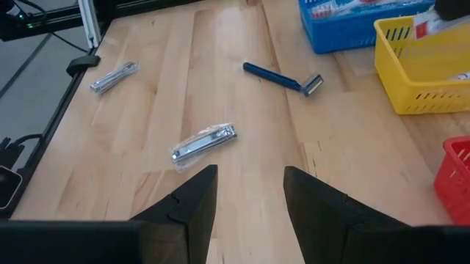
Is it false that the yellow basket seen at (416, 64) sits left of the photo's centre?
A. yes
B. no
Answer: A
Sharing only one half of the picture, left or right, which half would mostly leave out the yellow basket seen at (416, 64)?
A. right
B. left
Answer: B
